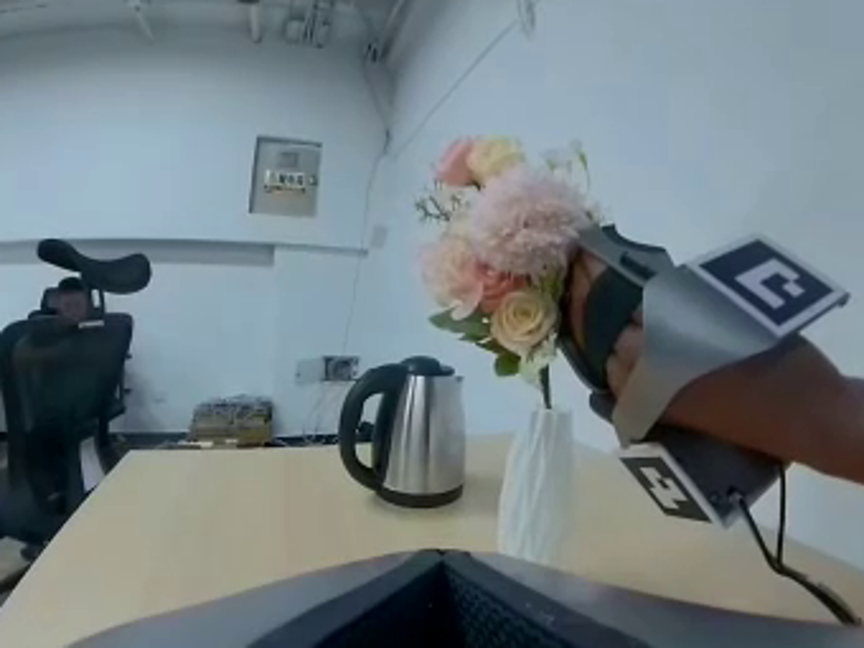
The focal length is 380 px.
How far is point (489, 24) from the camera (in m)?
1.227
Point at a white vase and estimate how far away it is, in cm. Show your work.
Position in the image: (534, 479)
Edges: (503, 481), (571, 488)
Size in pixels = sqrt((571 - 503)^2 + (488 - 481)^2) = 68 px
Actual size ≈ 6.6 cm
Distance from the camera = focal length * actual size / size in pixels = 380 * 6.6 / 68 = 36.9 cm
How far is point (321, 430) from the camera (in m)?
2.764
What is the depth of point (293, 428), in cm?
269.1
